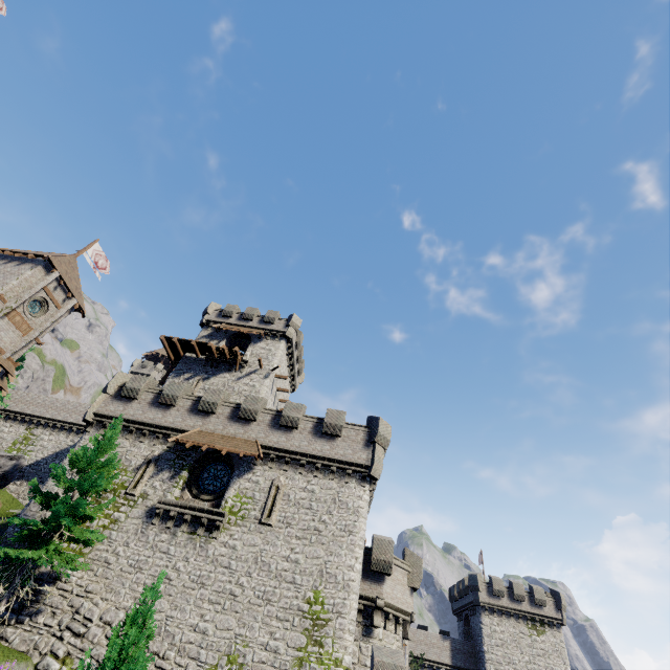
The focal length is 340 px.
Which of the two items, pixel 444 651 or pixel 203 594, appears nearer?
pixel 203 594

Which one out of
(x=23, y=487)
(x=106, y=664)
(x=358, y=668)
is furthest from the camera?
(x=23, y=487)

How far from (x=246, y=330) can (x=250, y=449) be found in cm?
1804

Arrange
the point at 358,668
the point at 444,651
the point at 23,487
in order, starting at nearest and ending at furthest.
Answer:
the point at 358,668 → the point at 23,487 → the point at 444,651

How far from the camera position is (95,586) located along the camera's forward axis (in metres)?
16.8

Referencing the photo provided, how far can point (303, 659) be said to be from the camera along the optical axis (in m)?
15.3

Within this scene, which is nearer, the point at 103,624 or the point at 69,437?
the point at 103,624

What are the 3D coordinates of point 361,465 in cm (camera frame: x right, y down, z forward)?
(170, 832, 2138)

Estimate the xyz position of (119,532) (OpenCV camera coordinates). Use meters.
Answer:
(-12.00, 11.01, 18.69)

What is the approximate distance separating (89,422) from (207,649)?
53.3 feet

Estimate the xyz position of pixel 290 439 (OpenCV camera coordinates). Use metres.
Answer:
(-2.99, 7.01, 22.53)

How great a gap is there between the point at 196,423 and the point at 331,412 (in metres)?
9.37

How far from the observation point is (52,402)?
3925 centimetres

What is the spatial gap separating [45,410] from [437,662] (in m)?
54.9

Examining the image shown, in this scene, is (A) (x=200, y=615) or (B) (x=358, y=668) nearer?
(A) (x=200, y=615)

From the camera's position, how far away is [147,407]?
24.0 m

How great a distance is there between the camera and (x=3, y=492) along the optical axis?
1213 inches

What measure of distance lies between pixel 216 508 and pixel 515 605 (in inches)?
1722

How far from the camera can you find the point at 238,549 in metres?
18.3

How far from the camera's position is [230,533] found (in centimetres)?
1880

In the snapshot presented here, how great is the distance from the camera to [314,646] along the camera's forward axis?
15.6 metres

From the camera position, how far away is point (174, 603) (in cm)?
1655

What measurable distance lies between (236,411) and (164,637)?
11976 mm
